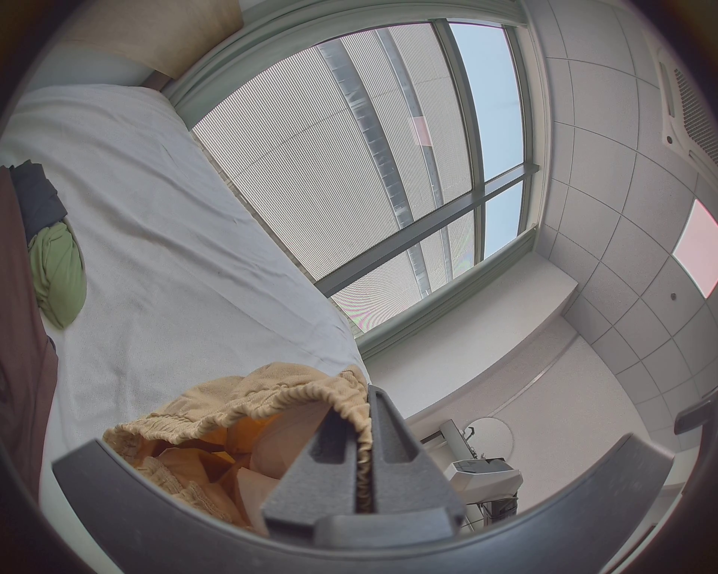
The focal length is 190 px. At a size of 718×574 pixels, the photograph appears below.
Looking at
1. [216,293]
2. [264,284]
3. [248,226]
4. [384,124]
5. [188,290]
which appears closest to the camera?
[188,290]

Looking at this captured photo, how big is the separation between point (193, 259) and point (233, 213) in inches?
17.20

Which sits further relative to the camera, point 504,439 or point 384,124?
point 504,439

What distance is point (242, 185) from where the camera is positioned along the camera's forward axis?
921mm

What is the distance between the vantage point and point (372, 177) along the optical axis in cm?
119.0

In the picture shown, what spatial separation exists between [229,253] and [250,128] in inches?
29.95

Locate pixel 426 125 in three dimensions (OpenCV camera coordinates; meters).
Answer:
(0.468, -1.116, 1.053)

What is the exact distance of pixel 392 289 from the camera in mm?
1790

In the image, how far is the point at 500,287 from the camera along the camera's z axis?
2074mm

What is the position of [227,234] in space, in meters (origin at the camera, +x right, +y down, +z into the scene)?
(-0.466, -0.188, 0.598)

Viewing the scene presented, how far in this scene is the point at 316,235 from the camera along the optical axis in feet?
4.318

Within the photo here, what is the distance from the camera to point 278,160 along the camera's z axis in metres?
0.921

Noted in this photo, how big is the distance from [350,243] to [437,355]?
1.476 metres

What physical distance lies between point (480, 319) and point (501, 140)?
186.8cm

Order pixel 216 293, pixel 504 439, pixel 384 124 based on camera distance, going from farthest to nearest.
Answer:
pixel 504 439, pixel 384 124, pixel 216 293

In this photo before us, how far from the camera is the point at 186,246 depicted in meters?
0.373

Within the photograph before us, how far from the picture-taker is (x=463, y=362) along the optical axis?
1784 millimetres

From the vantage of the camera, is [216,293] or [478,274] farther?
[478,274]

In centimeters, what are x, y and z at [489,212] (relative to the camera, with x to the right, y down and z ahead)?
(136.1, -77.7, 170.9)

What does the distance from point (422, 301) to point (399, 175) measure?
1.206 metres

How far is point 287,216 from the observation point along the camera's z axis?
1.152 meters

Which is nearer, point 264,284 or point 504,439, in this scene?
point 264,284

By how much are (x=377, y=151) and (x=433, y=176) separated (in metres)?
0.524
